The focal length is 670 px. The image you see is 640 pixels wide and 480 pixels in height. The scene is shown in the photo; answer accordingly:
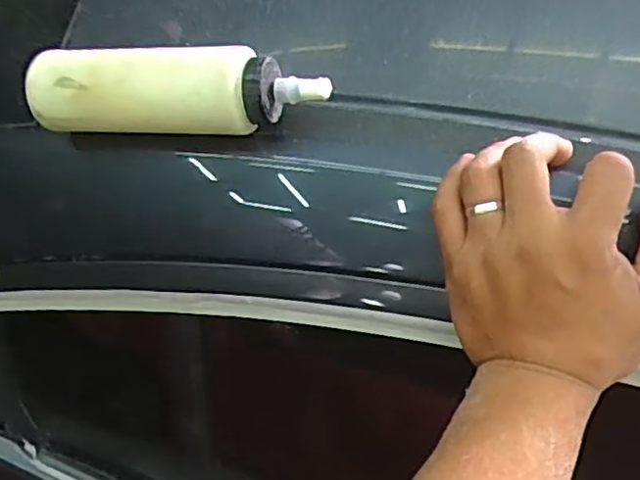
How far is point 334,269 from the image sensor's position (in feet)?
1.434

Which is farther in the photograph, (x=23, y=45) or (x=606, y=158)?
(x=23, y=45)

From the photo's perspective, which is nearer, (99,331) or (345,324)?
(345,324)

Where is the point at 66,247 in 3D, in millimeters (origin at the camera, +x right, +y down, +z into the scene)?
(-193, 6, 505)

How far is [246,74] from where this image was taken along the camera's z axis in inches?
15.65

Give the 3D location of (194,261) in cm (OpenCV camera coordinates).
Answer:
(-8.7, 1.5, 46.2)

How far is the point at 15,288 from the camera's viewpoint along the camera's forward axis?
533mm

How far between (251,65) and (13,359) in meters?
0.392

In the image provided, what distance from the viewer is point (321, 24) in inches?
18.24

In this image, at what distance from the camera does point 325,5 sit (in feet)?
1.557

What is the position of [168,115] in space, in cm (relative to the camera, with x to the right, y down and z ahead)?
(-9.4, -7.8, 41.4)

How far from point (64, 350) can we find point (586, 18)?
0.525 meters

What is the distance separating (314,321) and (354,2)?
0.225 metres

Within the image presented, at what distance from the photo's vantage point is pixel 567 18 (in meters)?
0.426

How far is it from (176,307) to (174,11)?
0.741 ft

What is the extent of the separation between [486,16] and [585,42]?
6.5 cm

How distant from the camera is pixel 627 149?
38.5 centimetres

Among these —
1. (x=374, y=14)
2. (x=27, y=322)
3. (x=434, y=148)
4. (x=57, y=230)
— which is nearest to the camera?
(x=434, y=148)

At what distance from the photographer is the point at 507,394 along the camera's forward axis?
32.8 centimetres

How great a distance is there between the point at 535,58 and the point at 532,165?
0.106m

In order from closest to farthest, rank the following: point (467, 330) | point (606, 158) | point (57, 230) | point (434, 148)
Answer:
1. point (606, 158)
2. point (467, 330)
3. point (434, 148)
4. point (57, 230)

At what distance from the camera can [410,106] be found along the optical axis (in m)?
0.420

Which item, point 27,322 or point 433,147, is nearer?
point 433,147
